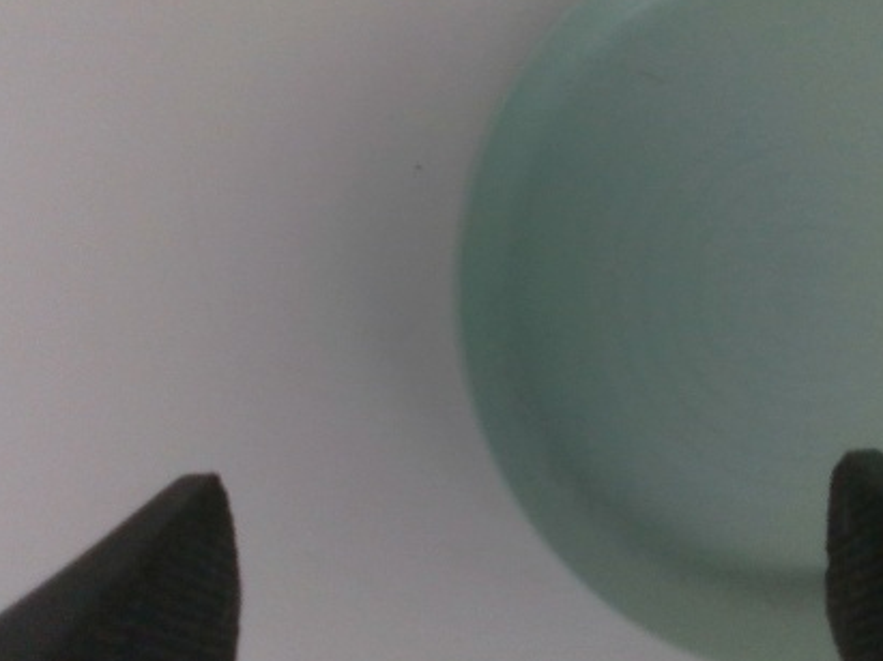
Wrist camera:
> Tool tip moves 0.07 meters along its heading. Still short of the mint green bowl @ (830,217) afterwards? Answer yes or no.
yes
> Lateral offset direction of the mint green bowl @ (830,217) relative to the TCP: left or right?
right
